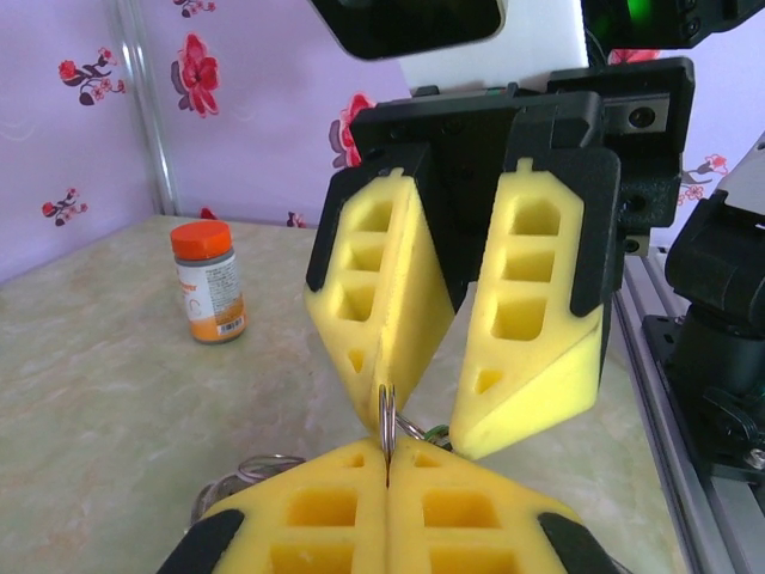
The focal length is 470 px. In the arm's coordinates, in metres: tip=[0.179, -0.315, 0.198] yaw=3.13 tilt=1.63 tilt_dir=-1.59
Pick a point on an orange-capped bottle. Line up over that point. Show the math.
Orange-capped bottle: at (210, 281)
Going straight down, the gripper lands: below the picture
Offset right in the picture ≈ -0.164 m
Offset up in the picture ≈ 0.306 m
Picture right, in the arm's axes = (cos(yaw), sin(yaw)) = (cos(3.13), sin(3.13)) = (-1.000, 0.012)
Picture up, in the arm's axes = (-sin(yaw), cos(yaw)) = (-0.012, -1.000)
Move = offset right · picture right + offset up · picture up = -0.164 · (-1.000, 0.012) + 0.306 · (-0.012, -1.000) = (0.160, -0.308) m
New position = tip + move = (0.179, -0.315) + (0.160, -0.308) = (0.339, -0.623) m
Distance to move = √(0.160² + (-0.308)²) = 0.347 m
Lined up before moving (within 0.02 m)? 0.347 ≥ 0.02, so no
